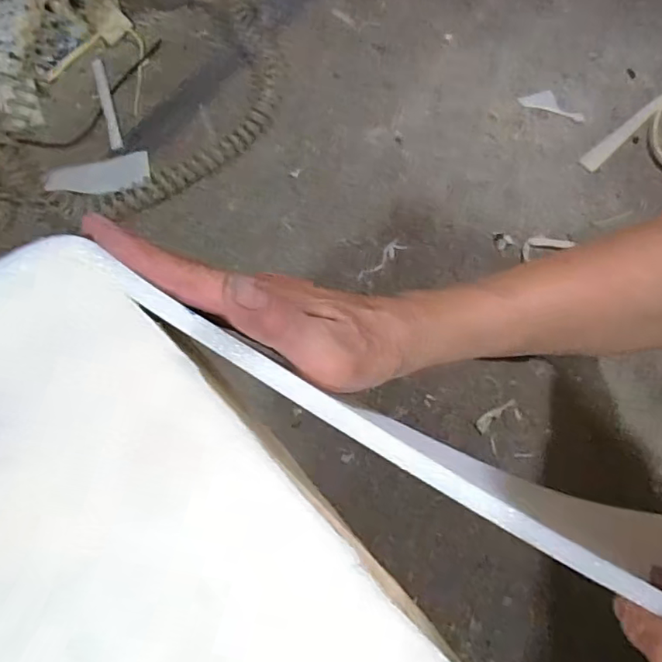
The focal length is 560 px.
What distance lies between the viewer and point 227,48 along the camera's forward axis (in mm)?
1207

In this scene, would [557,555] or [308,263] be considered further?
[308,263]

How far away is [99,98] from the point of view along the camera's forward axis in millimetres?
1165

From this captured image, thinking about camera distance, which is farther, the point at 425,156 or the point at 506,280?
the point at 425,156

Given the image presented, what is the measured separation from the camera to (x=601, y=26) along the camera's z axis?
1148 mm

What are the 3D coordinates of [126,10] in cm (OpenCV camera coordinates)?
(-43.9, -68.9, 120.0)

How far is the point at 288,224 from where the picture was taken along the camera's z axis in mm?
1095

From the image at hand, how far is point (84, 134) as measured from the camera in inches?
44.81

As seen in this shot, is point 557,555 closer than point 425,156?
Yes

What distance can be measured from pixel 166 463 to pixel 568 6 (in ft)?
4.250

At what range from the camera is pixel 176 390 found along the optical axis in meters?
0.248

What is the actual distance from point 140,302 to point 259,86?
3.367 feet

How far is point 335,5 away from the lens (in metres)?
1.200

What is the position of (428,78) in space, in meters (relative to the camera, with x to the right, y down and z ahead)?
(0.200, -0.520, 1.149)

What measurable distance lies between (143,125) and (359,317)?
1.027 meters

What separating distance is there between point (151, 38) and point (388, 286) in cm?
74.2

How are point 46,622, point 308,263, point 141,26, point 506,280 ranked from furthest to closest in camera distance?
1. point 141,26
2. point 308,263
3. point 506,280
4. point 46,622

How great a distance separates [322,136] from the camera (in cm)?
113.4

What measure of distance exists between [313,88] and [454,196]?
1.215 ft

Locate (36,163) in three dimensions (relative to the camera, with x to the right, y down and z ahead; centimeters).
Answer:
(-59.1, -33.6, 111.8)

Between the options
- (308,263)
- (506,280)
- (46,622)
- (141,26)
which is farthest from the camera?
(141,26)

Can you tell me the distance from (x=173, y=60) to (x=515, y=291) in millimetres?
1154

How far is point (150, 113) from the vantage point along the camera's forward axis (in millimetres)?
1128
